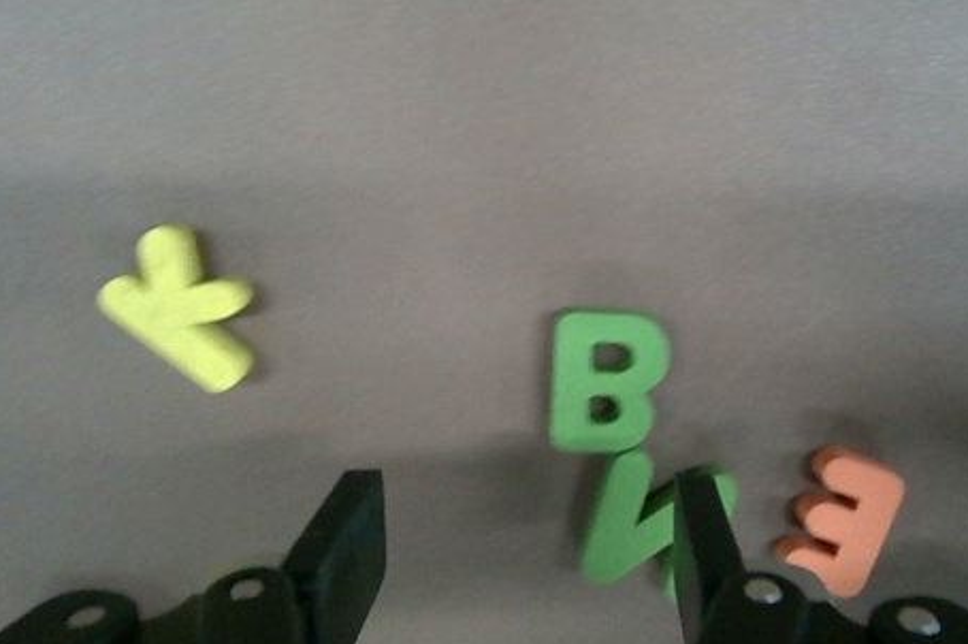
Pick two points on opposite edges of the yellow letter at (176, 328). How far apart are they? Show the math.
True span ≈ 2.1 cm
Edges: (156, 356), (215, 279)
Span in the image = √((215 - 156)² + (356 - 279)²) = 97 px
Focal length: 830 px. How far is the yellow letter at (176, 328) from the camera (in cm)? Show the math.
Distance from the camera = focal length × true span / span in the image = 830 × 2.1 / 97 = 18.0 cm
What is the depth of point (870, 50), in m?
0.18
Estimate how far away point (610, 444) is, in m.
0.18
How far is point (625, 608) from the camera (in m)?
0.20
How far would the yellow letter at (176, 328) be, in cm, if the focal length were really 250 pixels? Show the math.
Distance from the camera = focal length × true span / span in the image = 250 × 2.1 / 97 = 5.4 cm
